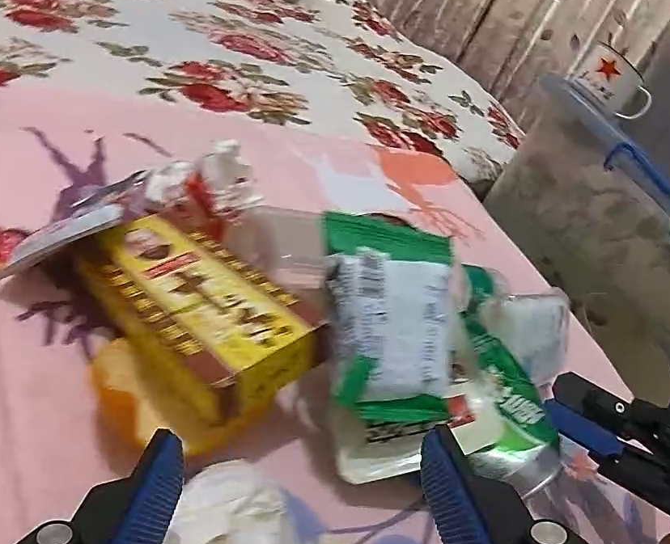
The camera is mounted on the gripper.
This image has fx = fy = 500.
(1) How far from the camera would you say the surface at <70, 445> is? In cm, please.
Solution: Around 17.0cm
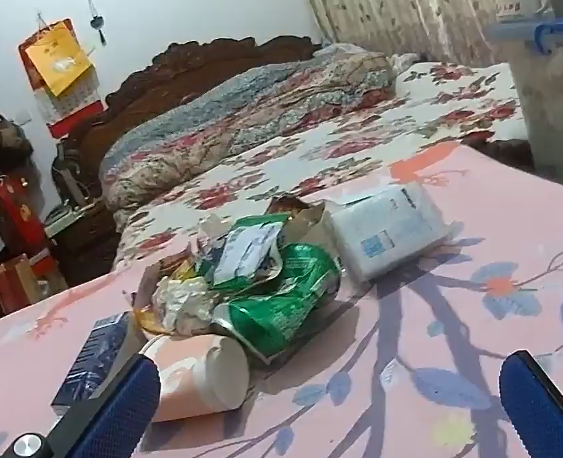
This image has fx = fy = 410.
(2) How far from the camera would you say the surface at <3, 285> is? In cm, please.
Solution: Around 152.3cm
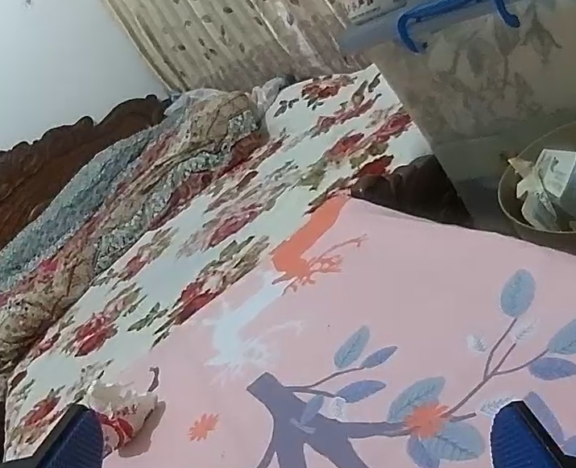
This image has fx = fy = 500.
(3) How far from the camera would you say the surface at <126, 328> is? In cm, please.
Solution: Around 97.1cm
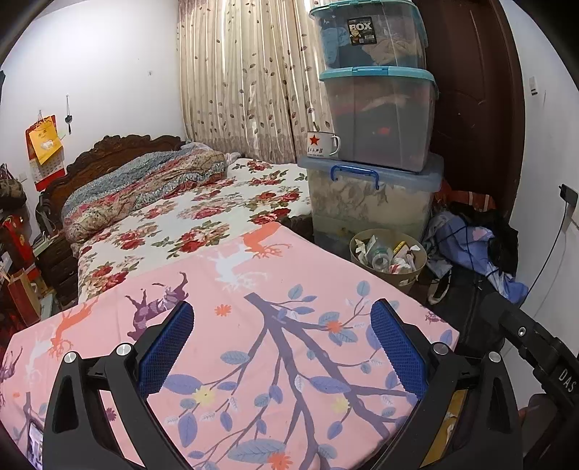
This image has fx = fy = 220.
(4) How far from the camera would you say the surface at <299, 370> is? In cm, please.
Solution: Around 28.2cm
